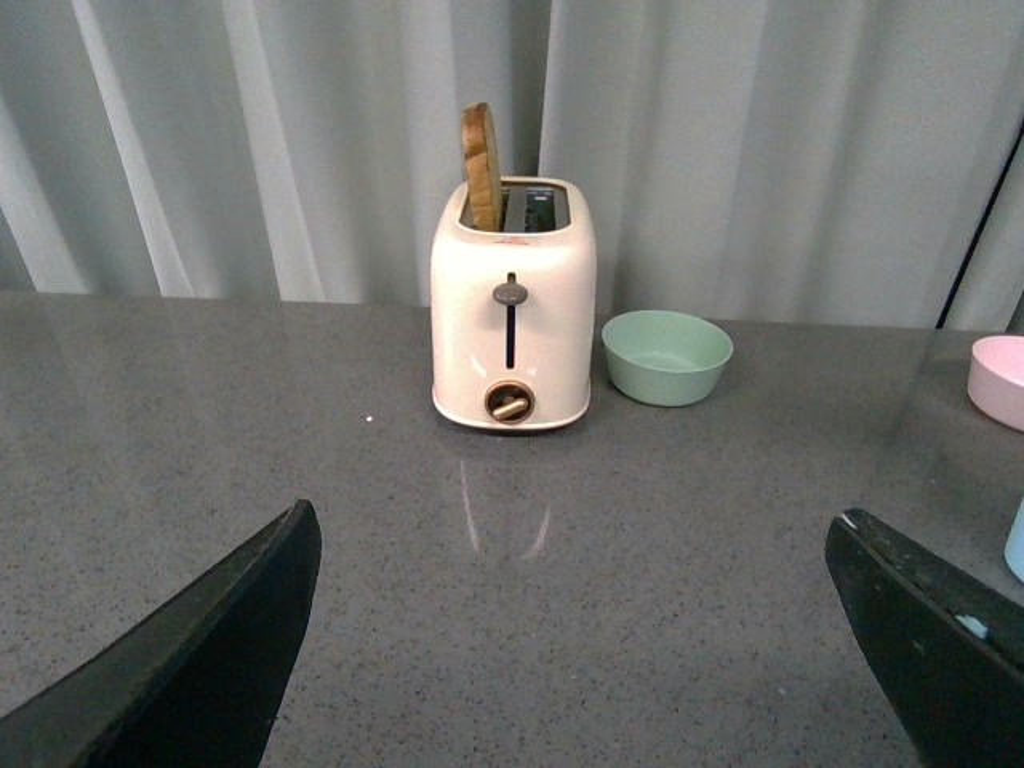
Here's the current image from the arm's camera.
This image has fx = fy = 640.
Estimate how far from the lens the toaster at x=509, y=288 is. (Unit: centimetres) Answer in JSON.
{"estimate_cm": 43.9}
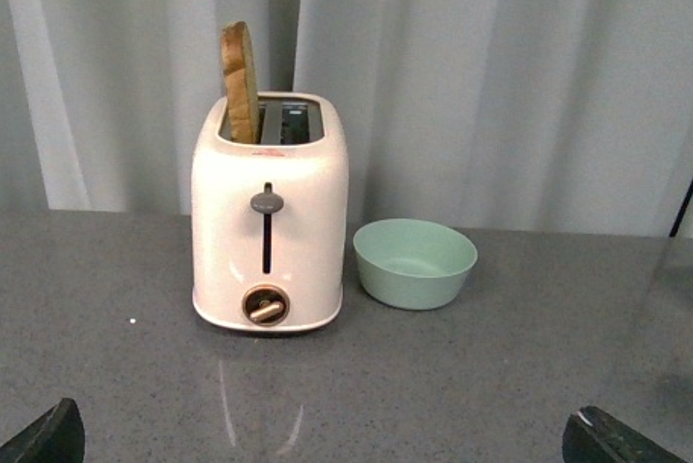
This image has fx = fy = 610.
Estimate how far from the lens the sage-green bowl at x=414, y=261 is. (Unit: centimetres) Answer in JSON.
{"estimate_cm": 65.0}
